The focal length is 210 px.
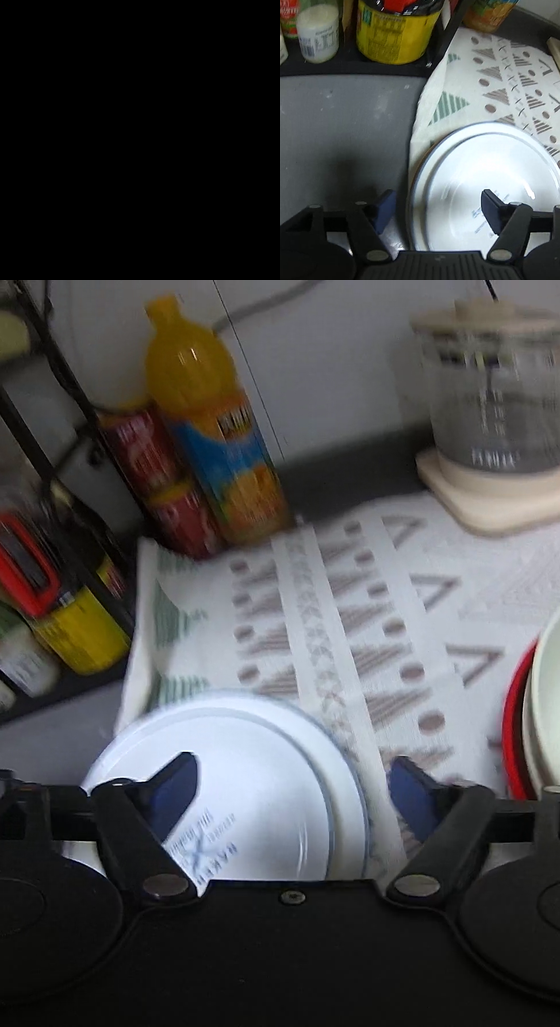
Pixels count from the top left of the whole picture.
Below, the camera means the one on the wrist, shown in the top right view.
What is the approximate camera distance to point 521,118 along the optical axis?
0.986 feet

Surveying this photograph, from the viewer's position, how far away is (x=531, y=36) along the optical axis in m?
0.40

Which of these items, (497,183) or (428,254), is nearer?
(428,254)

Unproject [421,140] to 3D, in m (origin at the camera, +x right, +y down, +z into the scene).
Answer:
(0.002, 0.001, 0.238)

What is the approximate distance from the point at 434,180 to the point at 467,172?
51 mm

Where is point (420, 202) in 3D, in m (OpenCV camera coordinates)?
(0.000, 0.056, 0.186)

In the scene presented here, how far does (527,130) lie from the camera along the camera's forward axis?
0.29 metres

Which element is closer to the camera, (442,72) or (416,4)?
(416,4)

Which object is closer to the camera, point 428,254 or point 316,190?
point 428,254

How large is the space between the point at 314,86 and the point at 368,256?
246mm

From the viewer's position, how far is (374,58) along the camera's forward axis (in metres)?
0.24

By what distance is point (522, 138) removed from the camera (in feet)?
0.76

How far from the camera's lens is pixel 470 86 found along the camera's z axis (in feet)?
0.98

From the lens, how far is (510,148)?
234 millimetres

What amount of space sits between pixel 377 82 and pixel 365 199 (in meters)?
0.15

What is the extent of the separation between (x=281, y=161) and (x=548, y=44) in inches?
22.43

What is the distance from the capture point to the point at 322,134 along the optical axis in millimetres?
228
